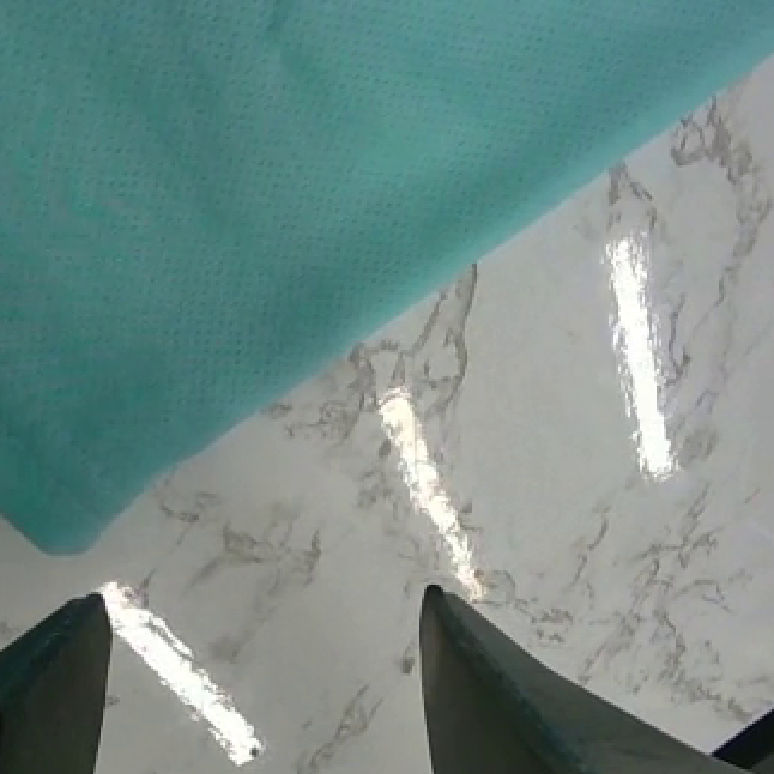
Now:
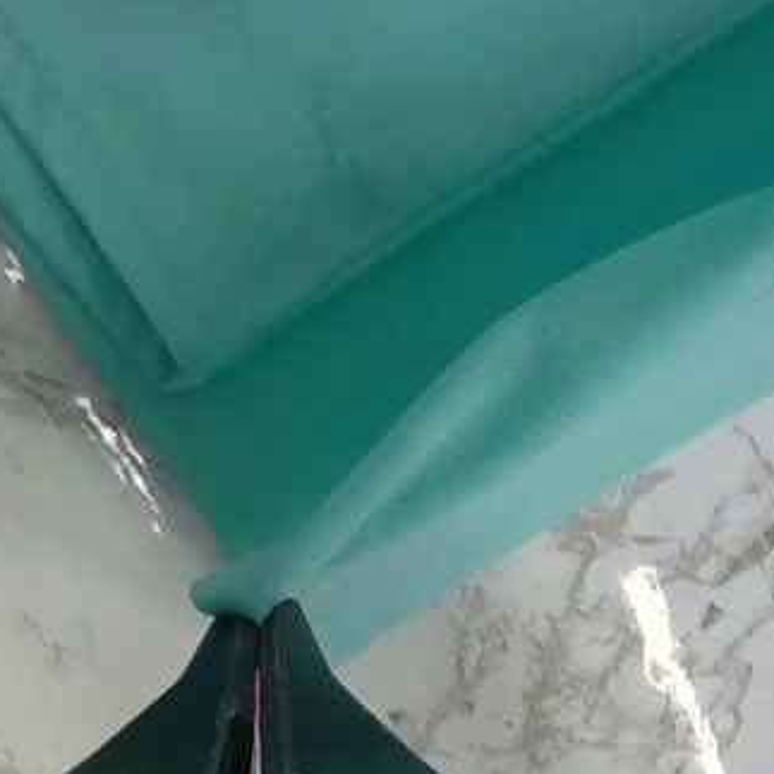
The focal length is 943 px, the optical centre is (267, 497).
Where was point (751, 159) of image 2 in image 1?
out of view
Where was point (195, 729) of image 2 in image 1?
on the gripper
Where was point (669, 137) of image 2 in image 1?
out of view
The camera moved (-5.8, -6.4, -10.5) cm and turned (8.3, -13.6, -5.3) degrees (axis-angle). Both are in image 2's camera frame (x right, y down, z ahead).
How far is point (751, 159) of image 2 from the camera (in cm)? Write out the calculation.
Same point in image 1: out of view, so can't triangulate
Estimated depth ≈ 19.2 cm
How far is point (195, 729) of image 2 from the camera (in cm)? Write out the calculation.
Same point in image 1: it moves with the camera, so can't triangulate
Estimated depth ≈ 9.0 cm
